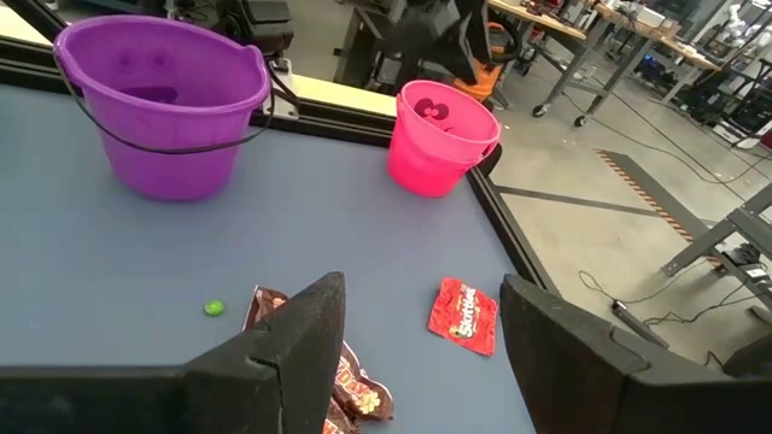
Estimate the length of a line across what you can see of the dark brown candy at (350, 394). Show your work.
Actual size ≈ 3.0 cm
Endpoints: (340, 404), (369, 378)
Size in pixels = sqrt((369 - 340)^2 + (404 - 378)^2) = 39 px
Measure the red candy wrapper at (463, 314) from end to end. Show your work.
Actual size ≈ 7.3 cm
Endpoints: (434, 302), (495, 327)
Size in pixels = sqrt((495 - 434)^2 + (327 - 302)^2) = 66 px
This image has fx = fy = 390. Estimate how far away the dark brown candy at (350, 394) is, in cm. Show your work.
Depth = focal length * actual size / size in pixels = 390 * 3.0 / 39 = 30.0 cm
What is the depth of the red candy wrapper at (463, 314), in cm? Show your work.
Depth = focal length * actual size / size in pixels = 390 * 7.3 / 66 = 43.1 cm
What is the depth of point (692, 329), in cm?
204.1
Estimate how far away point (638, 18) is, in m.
3.29
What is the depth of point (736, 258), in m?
2.28
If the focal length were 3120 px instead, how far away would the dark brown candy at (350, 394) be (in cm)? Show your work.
Depth = focal length * actual size / size in pixels = 3120 * 3.0 / 39 = 240.0 cm
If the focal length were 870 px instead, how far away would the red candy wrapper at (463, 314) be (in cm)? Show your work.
Depth = focal length * actual size / size in pixels = 870 * 7.3 / 66 = 96.2 cm
